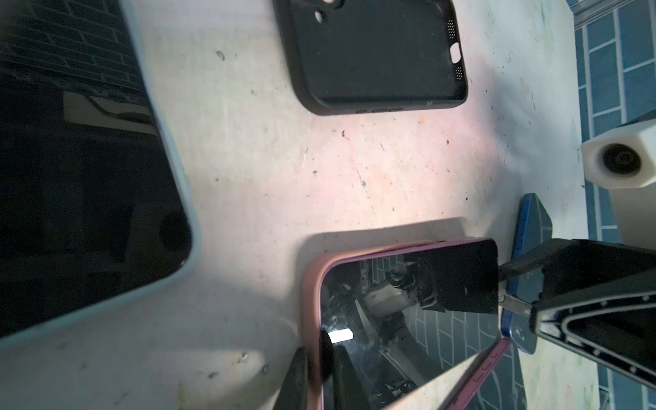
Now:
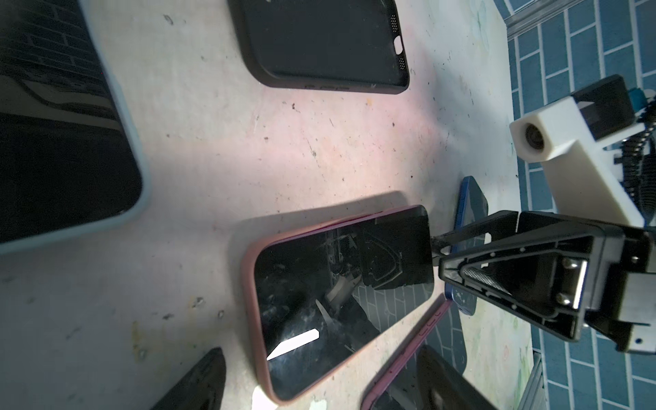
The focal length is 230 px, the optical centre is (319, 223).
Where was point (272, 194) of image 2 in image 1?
[320, 233]
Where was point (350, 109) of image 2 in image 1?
[402, 129]
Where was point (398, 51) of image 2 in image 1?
[455, 60]
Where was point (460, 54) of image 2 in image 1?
[521, 54]
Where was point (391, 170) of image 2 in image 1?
[444, 193]
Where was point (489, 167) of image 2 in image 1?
[552, 180]
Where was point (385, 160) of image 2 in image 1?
[438, 183]
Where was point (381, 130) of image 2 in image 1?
[434, 150]
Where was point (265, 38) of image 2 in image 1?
[316, 63]
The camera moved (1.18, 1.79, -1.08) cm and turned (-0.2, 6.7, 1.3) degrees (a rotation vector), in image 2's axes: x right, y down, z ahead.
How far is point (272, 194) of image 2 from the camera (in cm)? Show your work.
Same point in image 1: (320, 233)
Lens distortion: small
With the camera's turn undone = (320, 233) rotated by (0.2, -6.7, -1.3) degrees = (293, 233)
Disparity in y = 233 − 194 = 39 px
Pixels from centre = 233 − 223 = 10 px
Depth = (focal length × move down − pixels from centre × move ahead) ÷ disparity = (230 × 1.79 − 10 × (-1.08)) ÷ 39 = (411.7 − (-10.8)) ÷ 39 = 422.5 ÷ 39 = 10.8 cm
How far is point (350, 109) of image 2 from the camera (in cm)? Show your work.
Same point in image 1: (402, 129)
Lens distortion: small, but non-square pixels can throw off triangulation
Depth by eye ≈ 16.0 cm
